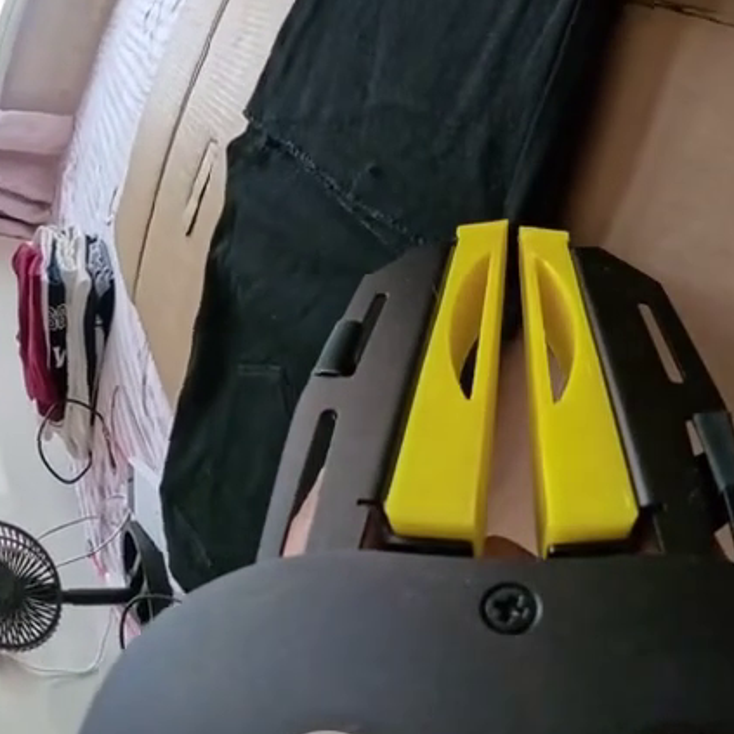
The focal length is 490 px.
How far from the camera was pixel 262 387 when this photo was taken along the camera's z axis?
0.424 meters

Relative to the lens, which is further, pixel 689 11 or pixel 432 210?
pixel 432 210

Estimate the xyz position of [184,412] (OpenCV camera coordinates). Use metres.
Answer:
(-0.211, 0.059, 0.570)

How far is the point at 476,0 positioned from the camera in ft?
0.777

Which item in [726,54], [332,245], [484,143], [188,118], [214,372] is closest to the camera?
[726,54]

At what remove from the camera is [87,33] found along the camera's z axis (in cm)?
216.1

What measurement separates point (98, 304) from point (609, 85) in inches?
49.65

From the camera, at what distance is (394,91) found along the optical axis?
0.299 m

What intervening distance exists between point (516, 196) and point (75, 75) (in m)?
3.094

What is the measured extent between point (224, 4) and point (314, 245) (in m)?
0.561

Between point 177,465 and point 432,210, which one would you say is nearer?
point 432,210

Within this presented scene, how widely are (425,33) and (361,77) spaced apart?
0.069 meters

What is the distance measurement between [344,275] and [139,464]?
2.496 feet

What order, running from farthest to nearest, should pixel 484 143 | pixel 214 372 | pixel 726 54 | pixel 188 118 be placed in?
pixel 188 118 > pixel 214 372 > pixel 484 143 > pixel 726 54

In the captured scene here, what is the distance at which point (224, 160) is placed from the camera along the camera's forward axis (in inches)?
22.48

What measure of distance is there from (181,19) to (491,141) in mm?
946

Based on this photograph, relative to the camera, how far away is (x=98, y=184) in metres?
1.484

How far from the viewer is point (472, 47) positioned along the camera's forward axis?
24.3 cm

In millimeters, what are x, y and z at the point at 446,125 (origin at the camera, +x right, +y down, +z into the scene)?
(44, -143, 266)

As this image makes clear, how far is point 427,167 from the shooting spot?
28.1 centimetres

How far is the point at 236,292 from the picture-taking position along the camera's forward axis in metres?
0.473

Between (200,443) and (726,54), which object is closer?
(726,54)

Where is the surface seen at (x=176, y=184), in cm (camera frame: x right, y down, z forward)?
(-31.6, -26.7, 72.9)
